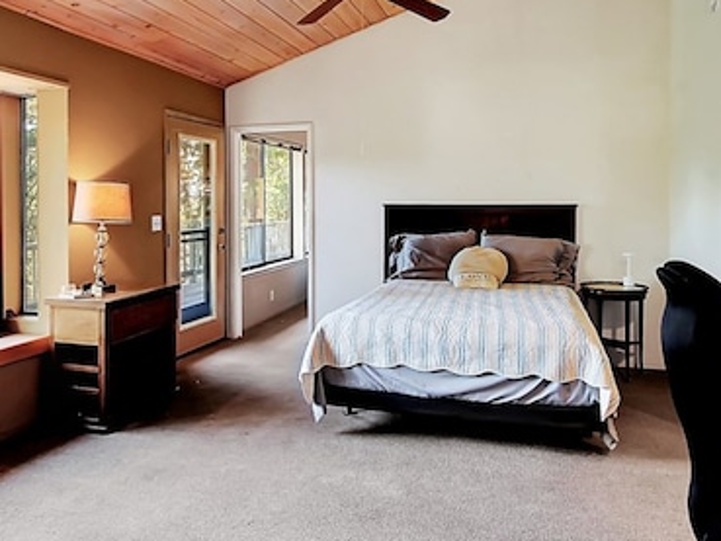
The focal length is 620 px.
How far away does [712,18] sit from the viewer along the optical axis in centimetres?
379

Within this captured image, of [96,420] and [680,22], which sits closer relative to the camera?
[96,420]

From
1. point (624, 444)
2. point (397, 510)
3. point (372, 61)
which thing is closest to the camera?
point (397, 510)

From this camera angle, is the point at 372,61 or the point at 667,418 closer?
the point at 667,418

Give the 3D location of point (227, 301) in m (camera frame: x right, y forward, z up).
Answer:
(-1.31, 6.15, -0.30)

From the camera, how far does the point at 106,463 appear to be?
3.23 m

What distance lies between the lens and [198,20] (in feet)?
13.8

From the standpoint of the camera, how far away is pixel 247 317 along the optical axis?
257 inches

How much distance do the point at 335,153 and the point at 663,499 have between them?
383 cm

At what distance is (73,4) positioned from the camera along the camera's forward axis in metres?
3.51

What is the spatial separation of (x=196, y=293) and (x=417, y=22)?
3181 mm

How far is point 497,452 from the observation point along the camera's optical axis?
342 cm

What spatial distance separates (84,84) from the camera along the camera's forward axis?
4.01 meters

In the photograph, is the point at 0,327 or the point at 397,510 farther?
the point at 0,327

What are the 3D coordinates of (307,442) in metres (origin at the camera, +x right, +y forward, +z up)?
(-0.30, 3.54, -0.94)

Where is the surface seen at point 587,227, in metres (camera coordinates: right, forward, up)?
(1.85, 5.15, 0.36)

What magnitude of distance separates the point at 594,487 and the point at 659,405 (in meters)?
1.50

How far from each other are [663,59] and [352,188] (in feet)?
9.04

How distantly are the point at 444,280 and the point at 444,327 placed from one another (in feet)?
5.27

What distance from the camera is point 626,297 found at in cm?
468

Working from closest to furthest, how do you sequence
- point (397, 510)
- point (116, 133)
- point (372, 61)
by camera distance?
point (397, 510), point (116, 133), point (372, 61)

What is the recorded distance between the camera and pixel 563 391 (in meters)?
3.33

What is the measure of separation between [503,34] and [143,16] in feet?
9.62
